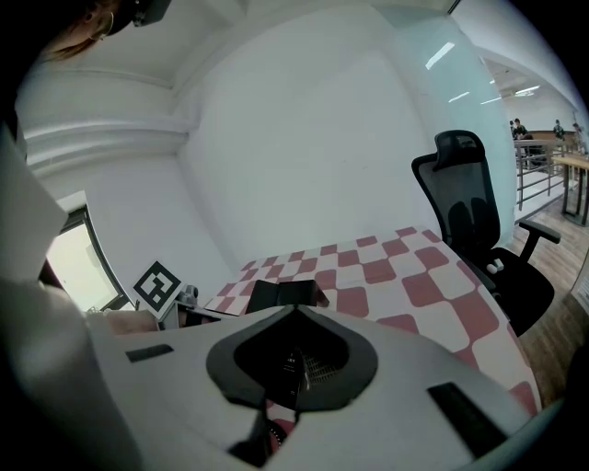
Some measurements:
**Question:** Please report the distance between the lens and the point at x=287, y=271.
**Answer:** about 48.1 cm

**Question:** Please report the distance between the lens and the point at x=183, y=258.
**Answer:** about 113.8 cm

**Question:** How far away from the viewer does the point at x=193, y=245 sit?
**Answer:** about 126.9 cm

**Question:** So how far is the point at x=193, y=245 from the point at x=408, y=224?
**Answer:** about 198.3 cm

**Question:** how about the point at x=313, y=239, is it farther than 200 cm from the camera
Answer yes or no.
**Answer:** no

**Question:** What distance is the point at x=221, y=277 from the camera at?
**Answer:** about 147.2 cm

